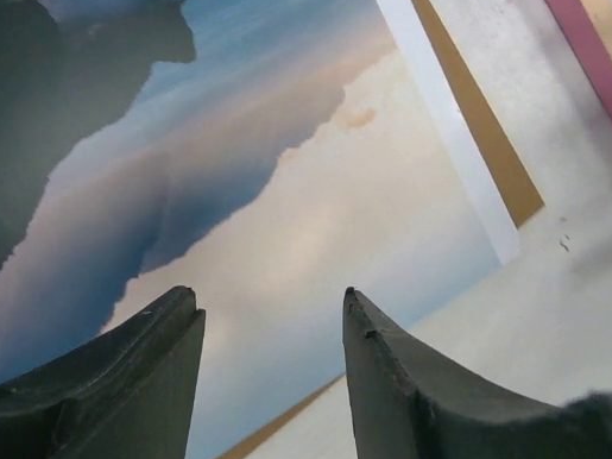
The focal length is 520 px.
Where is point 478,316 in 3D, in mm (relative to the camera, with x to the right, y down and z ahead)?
(100, 51, 302)

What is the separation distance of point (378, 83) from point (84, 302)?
18.0 cm

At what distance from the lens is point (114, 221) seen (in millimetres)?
237

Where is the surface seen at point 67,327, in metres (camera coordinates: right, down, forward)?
(-0.113, 0.046, 0.237)

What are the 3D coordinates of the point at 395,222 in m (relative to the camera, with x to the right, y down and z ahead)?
(0.047, -0.003, 0.277)

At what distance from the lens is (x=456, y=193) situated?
28.6cm

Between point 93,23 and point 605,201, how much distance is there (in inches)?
11.82

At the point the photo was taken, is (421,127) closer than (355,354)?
No

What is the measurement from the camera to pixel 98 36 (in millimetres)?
225

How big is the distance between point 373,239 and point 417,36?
0.11m

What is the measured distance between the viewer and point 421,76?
27.1 centimetres

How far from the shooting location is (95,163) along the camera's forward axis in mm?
231

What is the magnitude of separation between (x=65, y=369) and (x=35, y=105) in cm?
17.6

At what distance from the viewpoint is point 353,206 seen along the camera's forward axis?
0.883 ft

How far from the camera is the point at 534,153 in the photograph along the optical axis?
29.9 centimetres

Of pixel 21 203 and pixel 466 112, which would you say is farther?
pixel 466 112

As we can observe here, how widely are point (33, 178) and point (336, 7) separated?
16.4 centimetres

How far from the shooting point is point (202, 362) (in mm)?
258

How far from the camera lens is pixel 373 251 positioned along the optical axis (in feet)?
0.91

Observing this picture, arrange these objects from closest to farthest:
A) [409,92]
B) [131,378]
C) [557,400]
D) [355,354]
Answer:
[131,378] → [355,354] → [409,92] → [557,400]

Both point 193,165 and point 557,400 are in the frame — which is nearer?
point 193,165

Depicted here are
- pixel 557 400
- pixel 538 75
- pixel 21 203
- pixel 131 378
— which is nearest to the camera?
pixel 131 378

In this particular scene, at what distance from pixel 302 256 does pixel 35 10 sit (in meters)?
0.17
